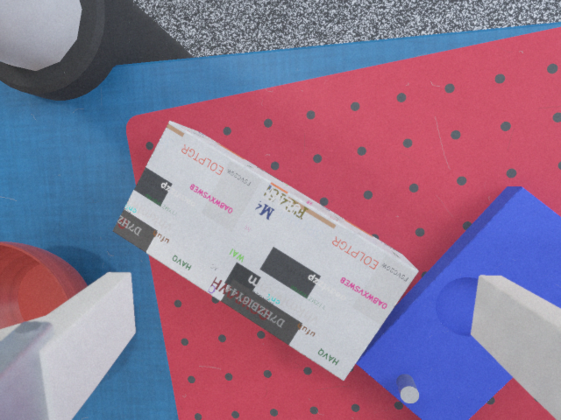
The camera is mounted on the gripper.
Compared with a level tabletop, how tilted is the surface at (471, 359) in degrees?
about 0°
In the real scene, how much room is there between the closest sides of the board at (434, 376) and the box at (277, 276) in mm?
about 9 millimetres
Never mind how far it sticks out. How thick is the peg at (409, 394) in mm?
about 9 millimetres
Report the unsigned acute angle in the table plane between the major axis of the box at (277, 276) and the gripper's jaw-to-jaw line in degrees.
about 30°
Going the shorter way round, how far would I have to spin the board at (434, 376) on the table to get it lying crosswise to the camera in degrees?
about 51°
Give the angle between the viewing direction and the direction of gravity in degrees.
about 10°
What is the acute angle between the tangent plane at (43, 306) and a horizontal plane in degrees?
about 0°
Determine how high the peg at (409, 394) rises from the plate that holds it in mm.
about 12 millimetres
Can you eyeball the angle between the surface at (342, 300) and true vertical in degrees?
about 90°
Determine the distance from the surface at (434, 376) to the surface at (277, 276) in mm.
about 105 millimetres
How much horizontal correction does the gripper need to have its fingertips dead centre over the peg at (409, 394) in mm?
about 87 millimetres
